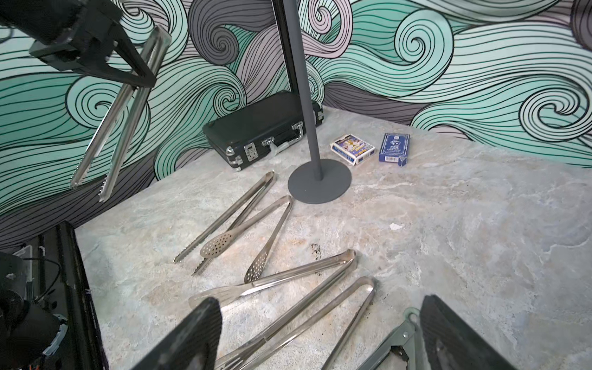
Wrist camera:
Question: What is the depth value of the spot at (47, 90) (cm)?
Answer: About 51.9 centimetres from the camera.

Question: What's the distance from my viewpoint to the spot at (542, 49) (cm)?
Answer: 37.8 centimetres or so.

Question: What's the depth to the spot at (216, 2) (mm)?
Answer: Close to 656 millimetres.

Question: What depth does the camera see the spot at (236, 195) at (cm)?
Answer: Depth: 56.0 centimetres.

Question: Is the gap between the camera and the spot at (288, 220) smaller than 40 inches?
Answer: Yes

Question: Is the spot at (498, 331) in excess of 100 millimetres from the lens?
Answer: Yes

